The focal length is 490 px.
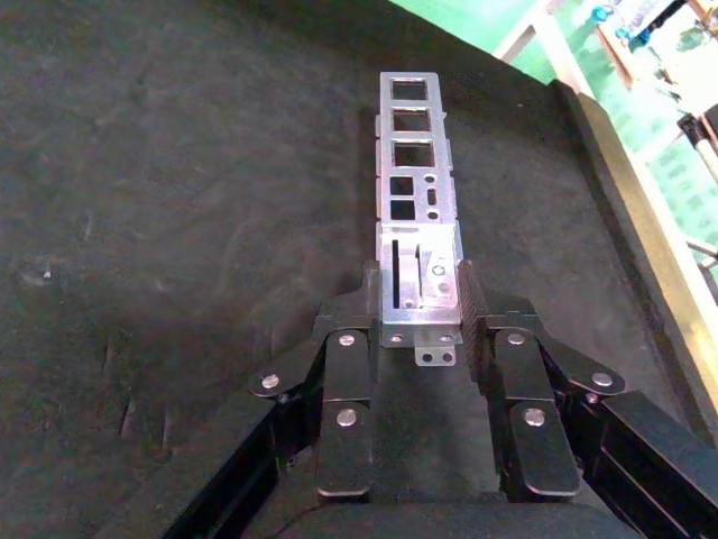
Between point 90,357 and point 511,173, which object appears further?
point 511,173

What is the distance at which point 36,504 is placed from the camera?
0.12 m

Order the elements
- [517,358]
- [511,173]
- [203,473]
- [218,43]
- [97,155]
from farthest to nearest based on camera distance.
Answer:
[511,173], [218,43], [97,155], [517,358], [203,473]

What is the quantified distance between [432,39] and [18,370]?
0.992 ft

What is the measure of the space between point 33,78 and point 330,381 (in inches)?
5.73

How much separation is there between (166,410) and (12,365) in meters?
0.04

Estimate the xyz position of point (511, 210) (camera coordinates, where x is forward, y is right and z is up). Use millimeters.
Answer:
(278, 88, 34)

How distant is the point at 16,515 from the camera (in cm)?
11.3

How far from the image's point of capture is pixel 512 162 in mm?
305

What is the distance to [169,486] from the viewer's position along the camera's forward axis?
0.08 m

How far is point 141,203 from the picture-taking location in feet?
0.54

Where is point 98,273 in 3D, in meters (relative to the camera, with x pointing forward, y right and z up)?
(0.147, -0.075, -0.001)

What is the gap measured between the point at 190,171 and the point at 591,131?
0.33 metres

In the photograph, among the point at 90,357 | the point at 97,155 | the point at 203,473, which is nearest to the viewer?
the point at 203,473

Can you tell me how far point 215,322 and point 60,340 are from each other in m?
0.04

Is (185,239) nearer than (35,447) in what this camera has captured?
No

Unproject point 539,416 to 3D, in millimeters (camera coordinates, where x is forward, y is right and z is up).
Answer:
(91, 35, -28)

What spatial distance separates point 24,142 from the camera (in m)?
0.15

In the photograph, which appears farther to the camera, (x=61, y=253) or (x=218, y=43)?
(x=218, y=43)

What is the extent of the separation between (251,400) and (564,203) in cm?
27.4

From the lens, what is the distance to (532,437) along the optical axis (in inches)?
3.40

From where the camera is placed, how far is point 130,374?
13.7 centimetres

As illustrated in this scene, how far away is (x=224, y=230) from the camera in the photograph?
0.17m
